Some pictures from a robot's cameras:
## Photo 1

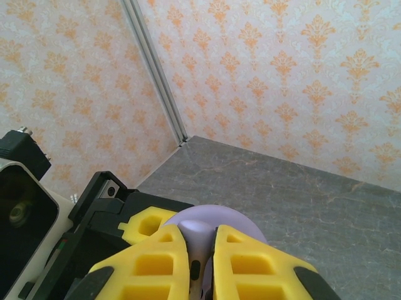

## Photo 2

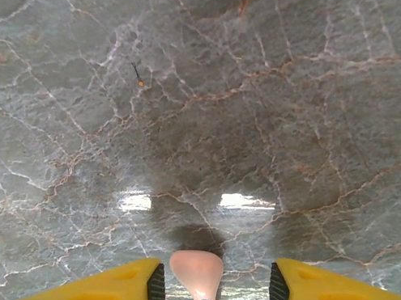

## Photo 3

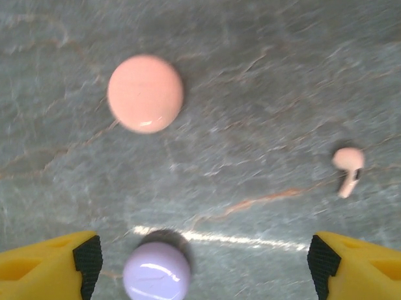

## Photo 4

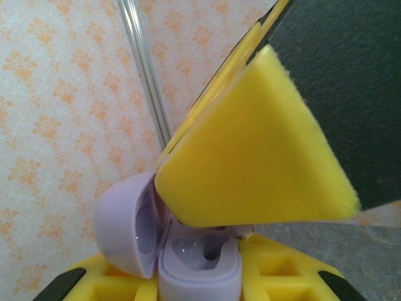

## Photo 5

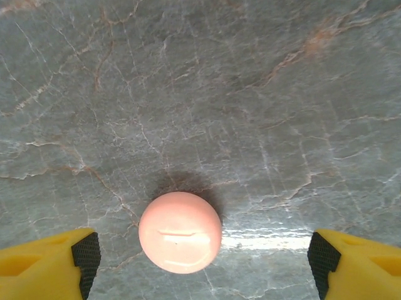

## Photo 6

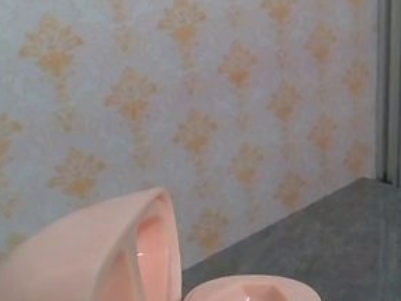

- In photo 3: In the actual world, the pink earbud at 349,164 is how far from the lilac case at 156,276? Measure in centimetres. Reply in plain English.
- ~14.7 centimeters
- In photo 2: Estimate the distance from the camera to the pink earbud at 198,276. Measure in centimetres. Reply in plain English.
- 9.3 centimeters or so.
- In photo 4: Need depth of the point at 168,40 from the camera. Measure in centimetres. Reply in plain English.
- 70.2 centimeters, roughly.
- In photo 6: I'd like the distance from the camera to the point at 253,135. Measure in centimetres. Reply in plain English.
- Depth: 68.3 centimeters.
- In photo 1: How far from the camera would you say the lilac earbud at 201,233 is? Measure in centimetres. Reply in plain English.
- I'd estimate 8.5 centimeters.
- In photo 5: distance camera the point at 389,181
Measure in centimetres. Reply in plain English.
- That's 13.4 centimeters.
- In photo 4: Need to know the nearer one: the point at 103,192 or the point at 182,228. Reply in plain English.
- That would be the point at 182,228.
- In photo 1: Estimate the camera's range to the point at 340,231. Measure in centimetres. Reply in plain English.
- The point at 340,231 sits about 49.9 centimeters away.
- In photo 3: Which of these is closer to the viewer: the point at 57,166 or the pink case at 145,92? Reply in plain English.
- the pink case at 145,92
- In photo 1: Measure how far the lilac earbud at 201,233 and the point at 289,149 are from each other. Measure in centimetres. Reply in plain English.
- They're about 62.7 centimeters apart.
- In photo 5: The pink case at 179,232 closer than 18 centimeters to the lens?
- Yes.
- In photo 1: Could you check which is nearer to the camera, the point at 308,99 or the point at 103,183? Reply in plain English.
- The point at 103,183 is nearer.
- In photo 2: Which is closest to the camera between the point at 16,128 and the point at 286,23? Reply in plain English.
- Going with the point at 286,23.
